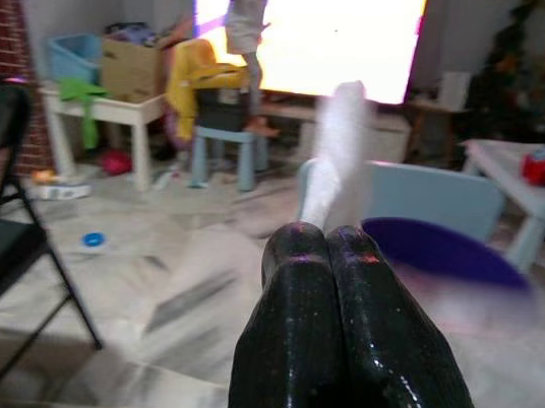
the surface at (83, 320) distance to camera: 1063 millimetres
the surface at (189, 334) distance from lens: 1178 millimetres
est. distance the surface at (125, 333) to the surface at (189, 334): 176 millimetres
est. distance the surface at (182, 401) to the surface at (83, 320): 325 millimetres
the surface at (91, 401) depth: 983 millimetres
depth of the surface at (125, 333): 1165 millimetres
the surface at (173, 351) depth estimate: 1123 millimetres
